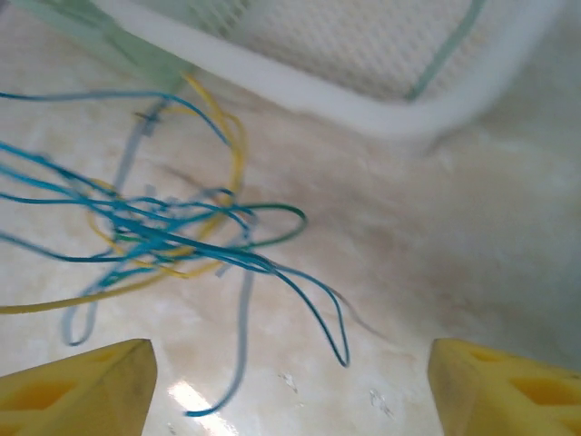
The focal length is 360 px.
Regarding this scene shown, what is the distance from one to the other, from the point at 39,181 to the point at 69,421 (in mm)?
362

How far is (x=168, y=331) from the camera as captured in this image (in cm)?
24.9

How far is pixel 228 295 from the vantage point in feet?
0.795

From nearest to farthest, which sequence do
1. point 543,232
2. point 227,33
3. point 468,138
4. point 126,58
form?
point 543,232 → point 468,138 → point 126,58 → point 227,33

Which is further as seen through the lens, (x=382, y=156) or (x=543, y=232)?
(x=382, y=156)

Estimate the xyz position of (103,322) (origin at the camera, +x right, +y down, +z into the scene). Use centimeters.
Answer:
(-14.1, 7.6, 26.8)

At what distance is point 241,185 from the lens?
26.8cm

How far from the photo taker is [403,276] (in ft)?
0.686

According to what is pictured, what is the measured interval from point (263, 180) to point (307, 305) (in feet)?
0.317

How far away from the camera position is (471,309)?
19.2cm

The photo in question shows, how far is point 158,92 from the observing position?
0.331 metres

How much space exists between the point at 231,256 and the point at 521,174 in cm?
18.7

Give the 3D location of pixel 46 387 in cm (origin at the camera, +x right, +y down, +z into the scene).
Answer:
(-4.9, 3.3, 7.1)

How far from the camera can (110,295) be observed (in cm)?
27.3

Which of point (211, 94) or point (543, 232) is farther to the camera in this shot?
point (211, 94)

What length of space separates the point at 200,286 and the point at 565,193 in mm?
231

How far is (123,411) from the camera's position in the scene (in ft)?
0.256

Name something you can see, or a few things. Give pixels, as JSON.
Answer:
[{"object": "cables", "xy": [154, 227]}]
